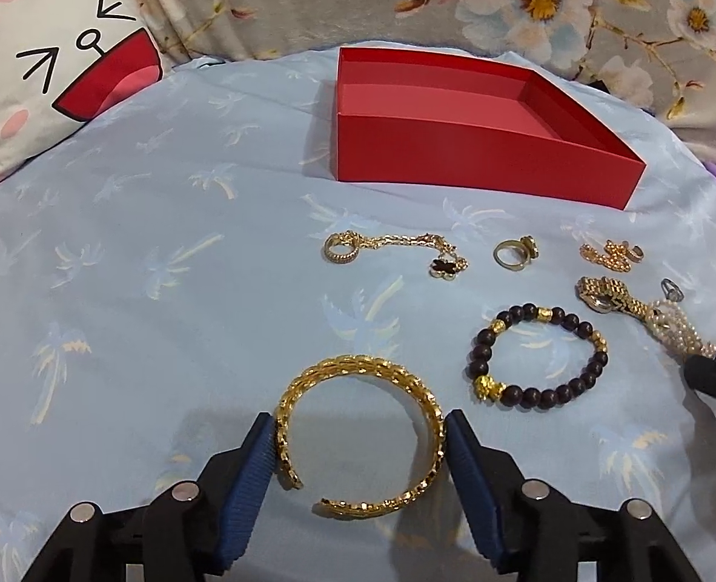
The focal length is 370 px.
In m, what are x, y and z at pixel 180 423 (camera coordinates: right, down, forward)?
(-0.067, 0.048, 0.121)

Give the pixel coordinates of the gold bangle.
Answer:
(362, 435)

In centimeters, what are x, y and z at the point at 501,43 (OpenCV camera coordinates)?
(22.9, -40.4, 47.3)

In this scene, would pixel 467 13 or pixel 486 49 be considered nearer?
pixel 467 13

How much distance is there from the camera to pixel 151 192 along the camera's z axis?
0.767 feet

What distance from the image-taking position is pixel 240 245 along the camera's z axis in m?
0.192

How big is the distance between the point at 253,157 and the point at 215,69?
0.304 meters

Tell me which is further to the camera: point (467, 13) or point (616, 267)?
point (467, 13)

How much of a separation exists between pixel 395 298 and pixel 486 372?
0.175 ft

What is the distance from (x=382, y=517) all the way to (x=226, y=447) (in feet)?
0.192

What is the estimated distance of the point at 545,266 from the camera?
194 mm

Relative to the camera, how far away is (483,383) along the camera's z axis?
0.439 ft

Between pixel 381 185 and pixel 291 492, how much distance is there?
193 millimetres

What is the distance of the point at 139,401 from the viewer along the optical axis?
0.126 meters

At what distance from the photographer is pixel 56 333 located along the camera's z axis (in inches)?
5.69

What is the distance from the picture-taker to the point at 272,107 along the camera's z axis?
0.343 m

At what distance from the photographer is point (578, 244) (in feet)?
0.701

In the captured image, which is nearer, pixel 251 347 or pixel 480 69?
pixel 251 347
